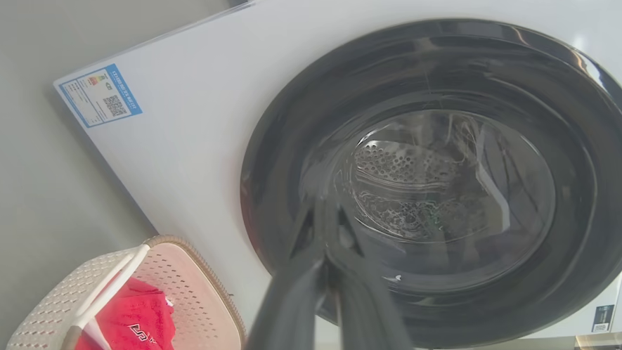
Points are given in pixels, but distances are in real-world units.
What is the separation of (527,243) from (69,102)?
652 mm

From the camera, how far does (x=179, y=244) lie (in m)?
0.49

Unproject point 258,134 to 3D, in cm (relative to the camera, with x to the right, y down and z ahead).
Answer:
(-6.1, -4.7, 40.7)

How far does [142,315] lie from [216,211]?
177 mm

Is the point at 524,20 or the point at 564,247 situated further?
the point at 564,247

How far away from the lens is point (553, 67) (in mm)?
306

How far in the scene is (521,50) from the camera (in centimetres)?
30.8

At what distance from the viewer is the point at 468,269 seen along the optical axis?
0.47 metres

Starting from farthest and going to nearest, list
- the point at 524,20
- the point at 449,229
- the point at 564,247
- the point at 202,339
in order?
the point at 202,339 → the point at 449,229 → the point at 564,247 → the point at 524,20

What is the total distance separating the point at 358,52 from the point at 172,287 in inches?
18.02

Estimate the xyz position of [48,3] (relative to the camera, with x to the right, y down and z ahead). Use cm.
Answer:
(-39.9, -26.0, 52.9)

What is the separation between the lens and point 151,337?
0.49 metres

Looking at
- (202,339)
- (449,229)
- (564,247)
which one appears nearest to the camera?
(564,247)

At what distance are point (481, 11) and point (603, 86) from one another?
0.440 feet

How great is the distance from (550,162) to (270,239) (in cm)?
35.8

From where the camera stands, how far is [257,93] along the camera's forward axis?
41.6 cm

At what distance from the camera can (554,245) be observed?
40.7 cm

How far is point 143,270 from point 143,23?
49.4 cm

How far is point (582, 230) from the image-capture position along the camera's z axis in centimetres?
37.8

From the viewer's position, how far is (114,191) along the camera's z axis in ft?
1.89

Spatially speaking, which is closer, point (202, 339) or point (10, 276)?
point (10, 276)

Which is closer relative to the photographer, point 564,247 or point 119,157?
point 564,247

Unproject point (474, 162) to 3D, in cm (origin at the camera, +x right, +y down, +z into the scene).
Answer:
(20.3, -1.5, 41.8)
